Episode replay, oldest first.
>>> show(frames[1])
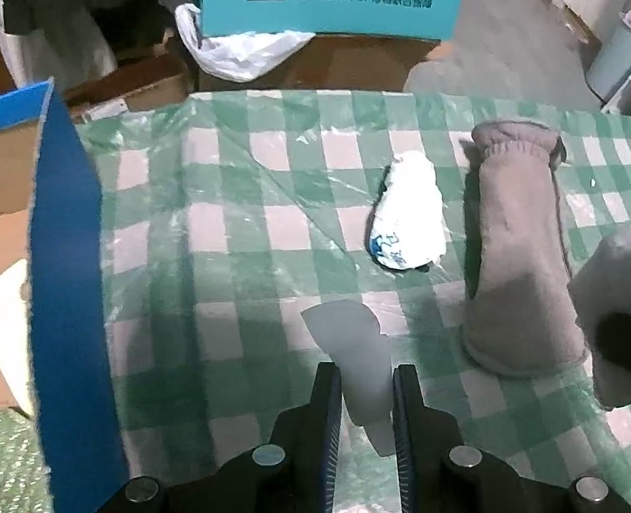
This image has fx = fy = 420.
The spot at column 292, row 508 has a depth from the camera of 2.7 inches.
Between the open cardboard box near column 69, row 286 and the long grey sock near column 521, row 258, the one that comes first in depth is the open cardboard box.
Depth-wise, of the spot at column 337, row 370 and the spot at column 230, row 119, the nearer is the spot at column 337, row 370.
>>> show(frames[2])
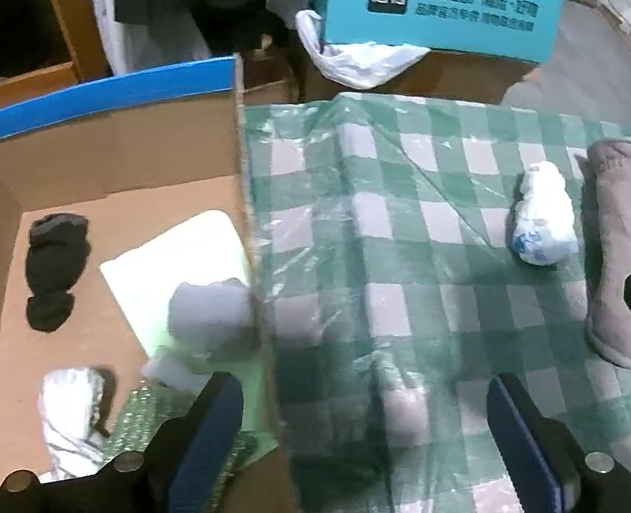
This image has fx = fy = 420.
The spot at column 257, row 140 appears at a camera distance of 13.1 inches.
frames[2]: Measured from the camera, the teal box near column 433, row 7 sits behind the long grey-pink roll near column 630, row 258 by 7.3 inches.
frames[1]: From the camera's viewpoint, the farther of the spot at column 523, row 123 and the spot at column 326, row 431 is the spot at column 523, row 123.
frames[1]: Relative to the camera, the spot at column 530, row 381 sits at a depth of 10.8 inches.
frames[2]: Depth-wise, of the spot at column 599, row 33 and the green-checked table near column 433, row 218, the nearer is the green-checked table near column 433, row 218.
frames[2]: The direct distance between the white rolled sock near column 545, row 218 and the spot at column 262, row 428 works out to 9.8 inches.
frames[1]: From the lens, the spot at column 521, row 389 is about 10.7 inches away.
